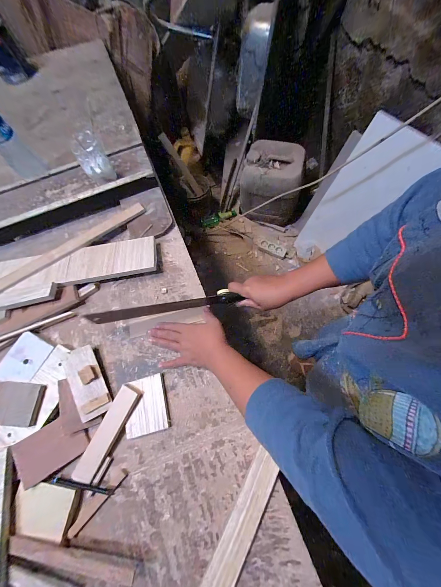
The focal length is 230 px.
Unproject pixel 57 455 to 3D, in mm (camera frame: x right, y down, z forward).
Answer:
(-282, 280, 395)

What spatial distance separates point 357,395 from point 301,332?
86.4cm

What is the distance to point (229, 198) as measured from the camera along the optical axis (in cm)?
129.0

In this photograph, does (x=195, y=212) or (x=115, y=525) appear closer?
(x=115, y=525)

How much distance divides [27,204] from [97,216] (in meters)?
0.17

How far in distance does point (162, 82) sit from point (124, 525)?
1513 millimetres

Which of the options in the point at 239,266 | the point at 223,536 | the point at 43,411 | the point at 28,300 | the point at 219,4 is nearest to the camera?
the point at 223,536

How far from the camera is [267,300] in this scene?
0.45 metres

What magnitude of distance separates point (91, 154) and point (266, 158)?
80.4 centimetres

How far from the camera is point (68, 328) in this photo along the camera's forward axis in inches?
19.28

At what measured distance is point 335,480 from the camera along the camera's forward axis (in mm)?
194

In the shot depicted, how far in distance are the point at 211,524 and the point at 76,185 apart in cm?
77.7

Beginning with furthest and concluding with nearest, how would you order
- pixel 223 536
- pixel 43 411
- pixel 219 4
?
pixel 219 4, pixel 43 411, pixel 223 536

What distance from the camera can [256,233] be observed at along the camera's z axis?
4.327 feet

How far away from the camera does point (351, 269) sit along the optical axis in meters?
0.38

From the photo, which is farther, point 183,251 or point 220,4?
point 220,4

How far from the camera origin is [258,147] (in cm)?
108.8

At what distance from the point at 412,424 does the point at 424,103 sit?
1.00 m

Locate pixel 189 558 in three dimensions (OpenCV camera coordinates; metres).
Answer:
(-0.047, 0.407, 0.351)

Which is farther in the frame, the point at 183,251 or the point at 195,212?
the point at 195,212

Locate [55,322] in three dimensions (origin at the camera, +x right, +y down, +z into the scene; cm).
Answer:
(-36.1, 6.4, 50.1)

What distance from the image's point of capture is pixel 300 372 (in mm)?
1099

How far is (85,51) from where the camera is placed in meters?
0.86
